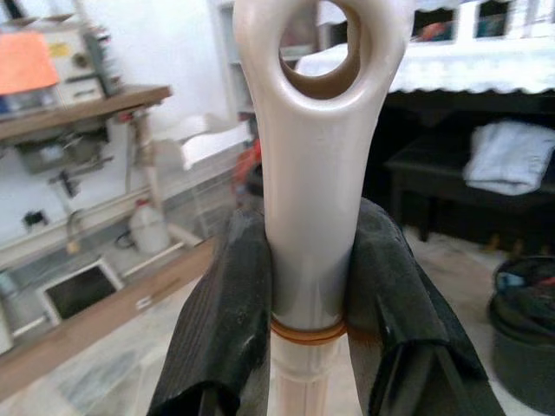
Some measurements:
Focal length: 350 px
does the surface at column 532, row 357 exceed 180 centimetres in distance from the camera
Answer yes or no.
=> no
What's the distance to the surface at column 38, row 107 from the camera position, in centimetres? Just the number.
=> 113.7
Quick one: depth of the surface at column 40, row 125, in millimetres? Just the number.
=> 993
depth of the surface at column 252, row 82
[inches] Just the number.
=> 2.5
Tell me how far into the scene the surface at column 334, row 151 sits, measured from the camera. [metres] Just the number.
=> 0.064
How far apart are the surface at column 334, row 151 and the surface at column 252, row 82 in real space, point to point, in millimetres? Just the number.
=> 19
